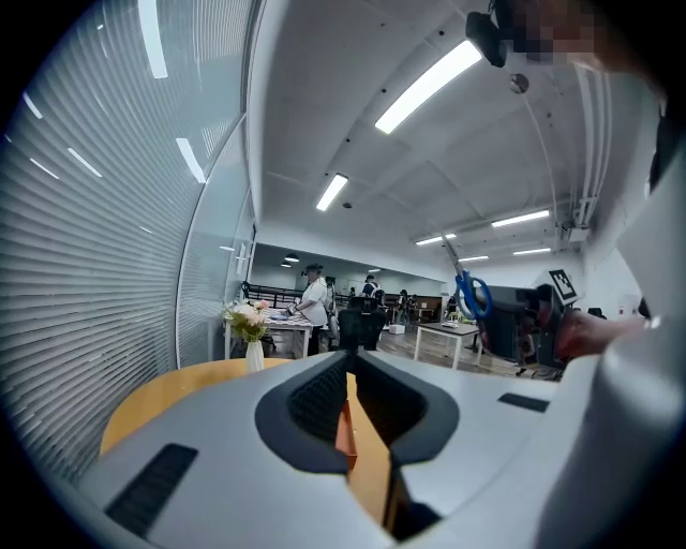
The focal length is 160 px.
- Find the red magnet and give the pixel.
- can't see any red magnet
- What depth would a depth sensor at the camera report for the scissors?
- 0.20 m
